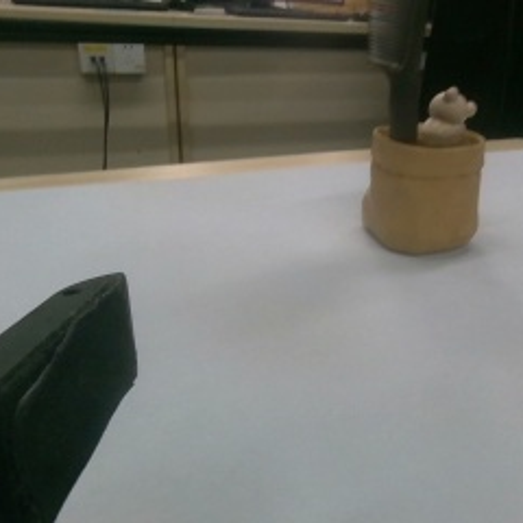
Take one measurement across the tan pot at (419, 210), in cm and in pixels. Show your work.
Real span ≈ 7.5 cm
Opposite edges: (370, 185), (479, 196)
Span in the image = sqrt((479 - 370)^2 + (196 - 185)^2) = 110 px
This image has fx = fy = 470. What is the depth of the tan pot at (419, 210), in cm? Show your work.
Depth = focal length * real span / span in the image = 470 * 7.5 / 110 = 32.0 cm
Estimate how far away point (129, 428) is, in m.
0.193
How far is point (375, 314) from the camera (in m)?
0.272
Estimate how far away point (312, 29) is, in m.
1.374
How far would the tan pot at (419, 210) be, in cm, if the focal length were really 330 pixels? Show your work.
Depth = focal length * real span / span in the image = 330 * 7.5 / 110 = 22.5 cm
